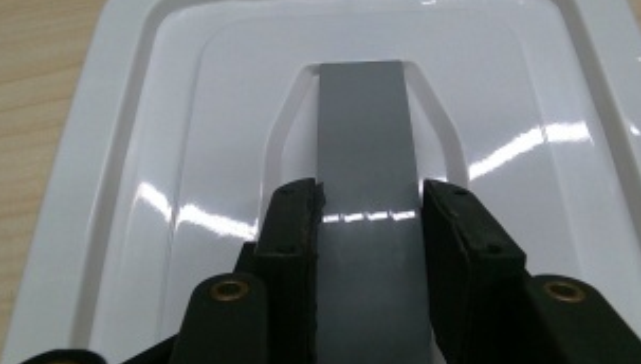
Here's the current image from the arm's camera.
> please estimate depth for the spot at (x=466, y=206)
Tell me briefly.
About 0.087 meters.
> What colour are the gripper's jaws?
The gripper's jaws are black.
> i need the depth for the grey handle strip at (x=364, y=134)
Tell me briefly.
I'd estimate 0.108 meters.
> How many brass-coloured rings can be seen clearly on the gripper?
Two rings.
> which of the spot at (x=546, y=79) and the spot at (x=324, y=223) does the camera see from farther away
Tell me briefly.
The spot at (x=546, y=79) is farther.
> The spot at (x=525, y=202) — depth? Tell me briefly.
Close to 0.123 meters.
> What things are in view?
A shiny white plastic panel with a flat grey strip on it, a wooden surface, and the gripper's jaws are in view.
